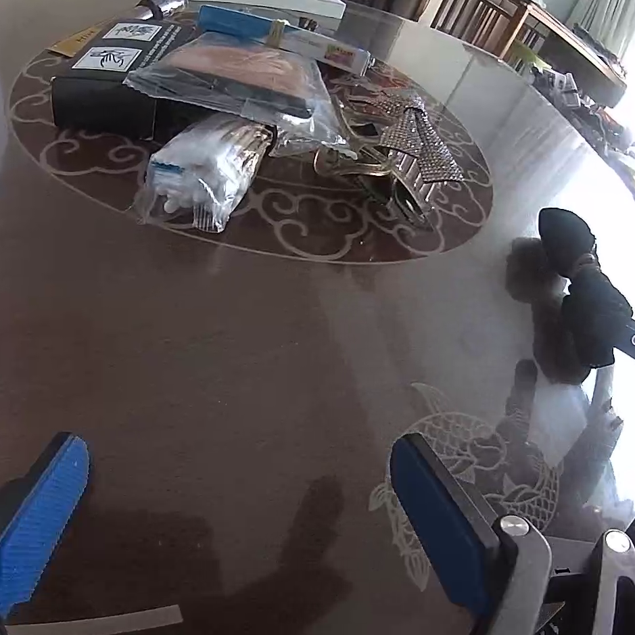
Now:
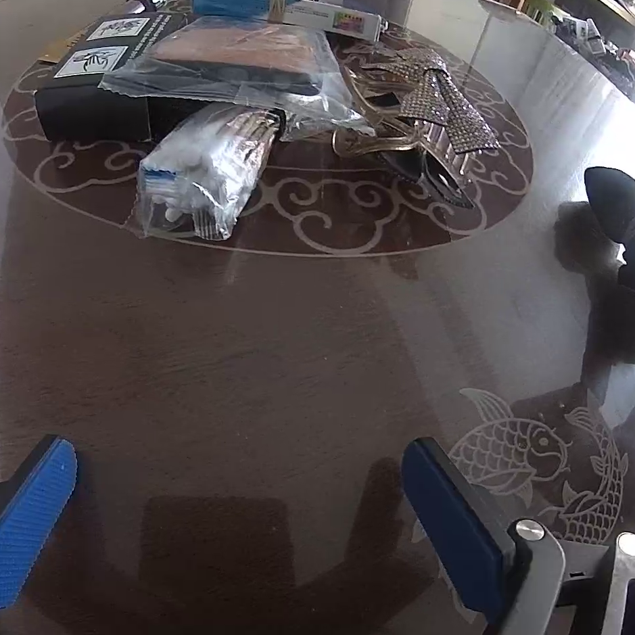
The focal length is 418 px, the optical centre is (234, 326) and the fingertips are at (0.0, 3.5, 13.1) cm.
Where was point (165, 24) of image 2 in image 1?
[175, 34]
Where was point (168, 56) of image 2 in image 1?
[183, 65]
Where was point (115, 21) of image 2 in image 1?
[129, 25]
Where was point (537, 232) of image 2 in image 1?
[490, 262]
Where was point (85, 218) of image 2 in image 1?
[89, 201]
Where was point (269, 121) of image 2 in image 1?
[264, 136]
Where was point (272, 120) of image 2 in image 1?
[266, 135]
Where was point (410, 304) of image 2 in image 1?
[371, 311]
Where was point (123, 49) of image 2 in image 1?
[137, 52]
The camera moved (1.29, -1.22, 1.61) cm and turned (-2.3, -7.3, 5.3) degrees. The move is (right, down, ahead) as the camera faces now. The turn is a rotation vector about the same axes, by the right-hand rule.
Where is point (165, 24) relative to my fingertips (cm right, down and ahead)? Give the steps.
In image 1: (175, 34)
Lens distortion: too large to triangulate
Estimated depth ≈ 18.7 cm
Right of the camera ≈ -3.9 cm
Down from the camera ≈ -16.9 cm
From the fingertips = (right, down, depth) − fingertips = (-3.9, -16.9, 18.7) − (0.0, 3.5, 13.1) = (-3.9, -20.4, 5.6) cm
Between the fingers? no
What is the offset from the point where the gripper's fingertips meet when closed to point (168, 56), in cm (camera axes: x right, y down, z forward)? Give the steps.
In image 1: (183, 65)
Lens distortion: large, but it has little effect on this depth
Without the rotation = (183, 65) rotated by (2.3, 7.3, -5.3) degrees = (211, 48)
Parallax in x = 211 − 168 = 43 px
Pixels from centre = 211 − 234 = -23 px
Depth = (focal length × move right − pixels from centre × move ahead) / parallax = (418 × 1.29 − (-23) × 1.61) / 43 = (539.22 − (-37.03)) / 43 = 576.25 / 43 = 13.4 cm
Right of the camera ≈ -2.5 cm
Down from the camera ≈ -10.3 cm
From the fingertips = (right, down, depth) − fingertips = (-2.5, -10.3, 13.4) − (0.0, 3.5, 13.1) = (-2.5, -13.8, 0.3) cm
Between the fingers? no
